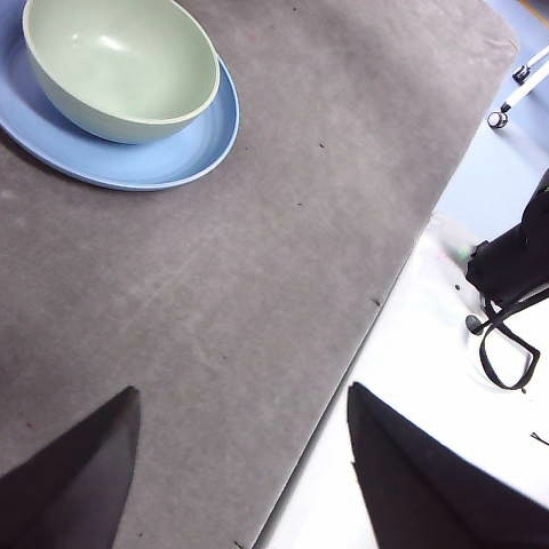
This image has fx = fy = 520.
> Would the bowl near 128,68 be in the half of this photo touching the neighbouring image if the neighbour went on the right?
No.
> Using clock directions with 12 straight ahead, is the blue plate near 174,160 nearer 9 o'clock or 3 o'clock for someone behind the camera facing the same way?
9 o'clock.
